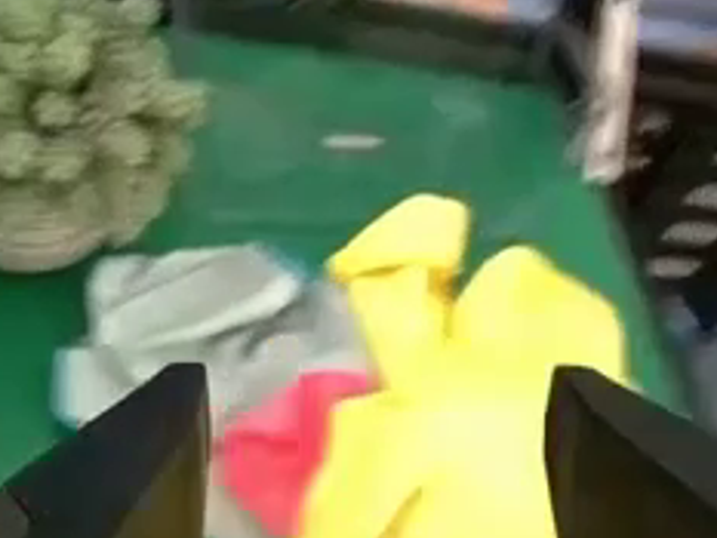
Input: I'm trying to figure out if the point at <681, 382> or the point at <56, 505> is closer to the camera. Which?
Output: point at <56, 505>
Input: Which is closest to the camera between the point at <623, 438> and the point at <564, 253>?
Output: point at <623, 438>
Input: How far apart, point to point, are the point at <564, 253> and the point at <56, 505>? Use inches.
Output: 23.5
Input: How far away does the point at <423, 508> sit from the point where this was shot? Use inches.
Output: 16.0
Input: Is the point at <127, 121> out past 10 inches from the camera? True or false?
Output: True.
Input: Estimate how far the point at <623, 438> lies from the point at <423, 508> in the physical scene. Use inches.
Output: 12.9
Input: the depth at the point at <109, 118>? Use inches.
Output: 18.0
